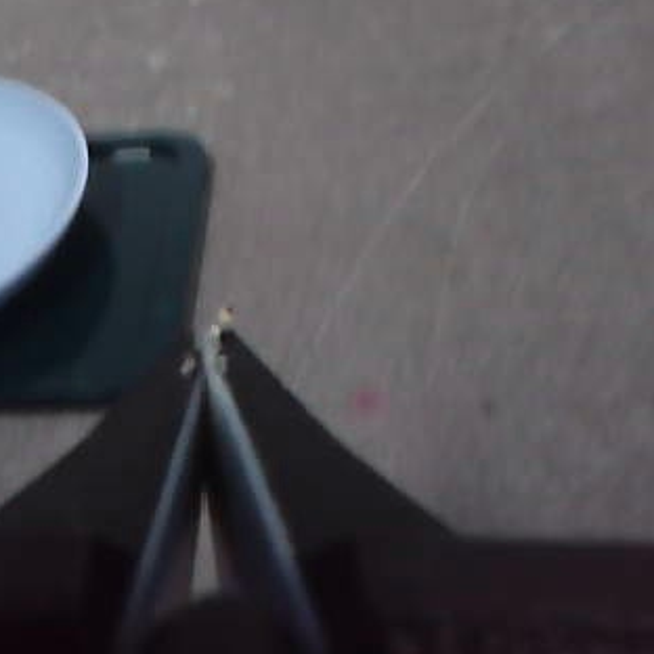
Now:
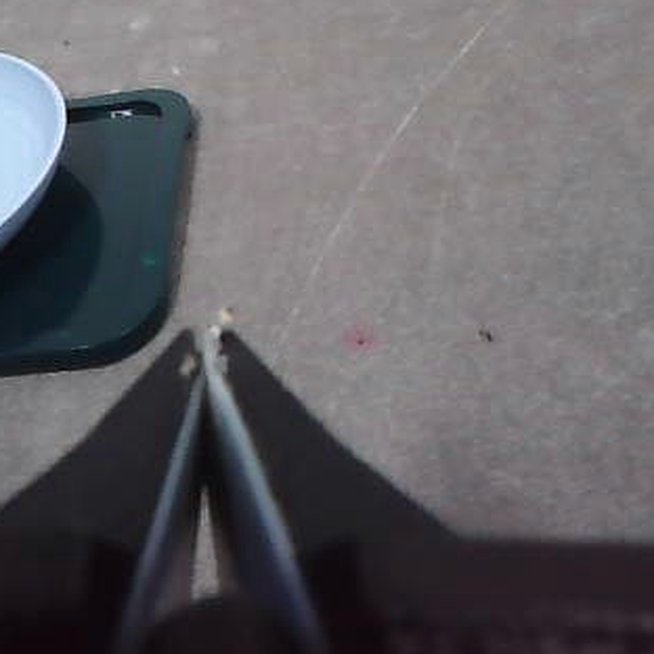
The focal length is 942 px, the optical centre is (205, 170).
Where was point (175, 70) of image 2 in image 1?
[191, 111]
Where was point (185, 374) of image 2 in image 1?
on the gripper
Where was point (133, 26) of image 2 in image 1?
[151, 63]
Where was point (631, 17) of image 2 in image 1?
[636, 94]
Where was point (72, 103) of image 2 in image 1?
[91, 140]
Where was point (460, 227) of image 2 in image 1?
[464, 295]
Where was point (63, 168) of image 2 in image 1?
[83, 209]
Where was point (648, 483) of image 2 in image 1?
hidden
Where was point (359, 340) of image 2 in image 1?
[365, 403]
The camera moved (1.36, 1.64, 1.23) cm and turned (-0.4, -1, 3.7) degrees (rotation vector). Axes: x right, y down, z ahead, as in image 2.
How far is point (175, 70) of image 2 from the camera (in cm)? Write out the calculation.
Match in image 1: (191, 111)
Lens distortion: small
Corrected for the turn = (191, 111) rotated by (0.4, 1, -3.7) degrees = (203, 105)
Shift in y = 105 − 70 = 35 px
Pixels from centre = 105 − 170 = -65 px
Depth = (focal length × move down − pixels from centre × move ahead) ÷ shift = (942 × 1.64 − (-65) × 1.23) ÷ 35 = (1544.88 − (-79.95)) ÷ 35 = 1624.83 ÷ 35 = 46.4 cm
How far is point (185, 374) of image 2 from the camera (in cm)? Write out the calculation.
Match in image 1: it moves with the camera, so can't triangulate
Estimated depth ≈ 11.2 cm
